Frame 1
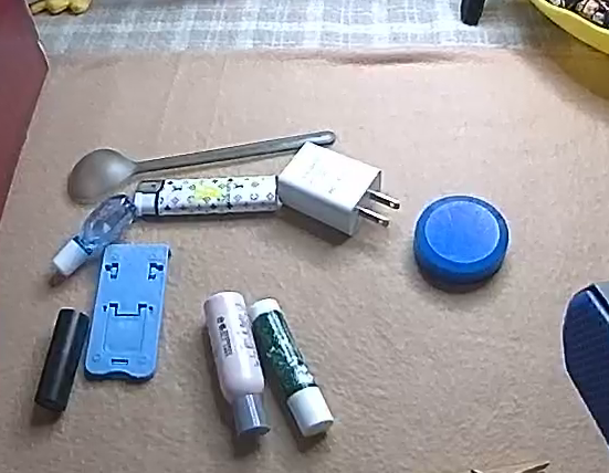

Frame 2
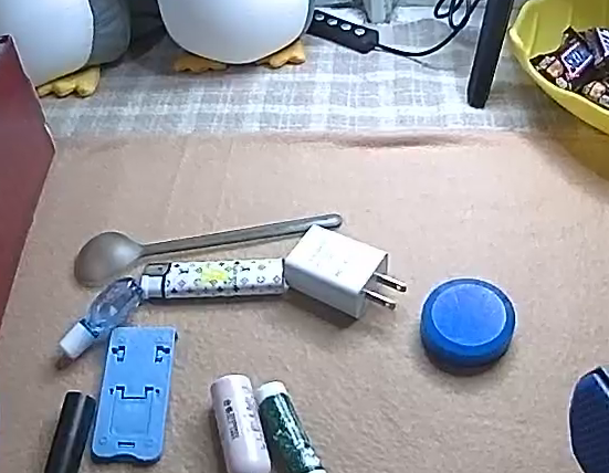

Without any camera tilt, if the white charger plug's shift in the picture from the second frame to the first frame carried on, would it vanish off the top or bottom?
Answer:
Top.
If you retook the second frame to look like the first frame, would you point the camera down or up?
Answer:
Down.
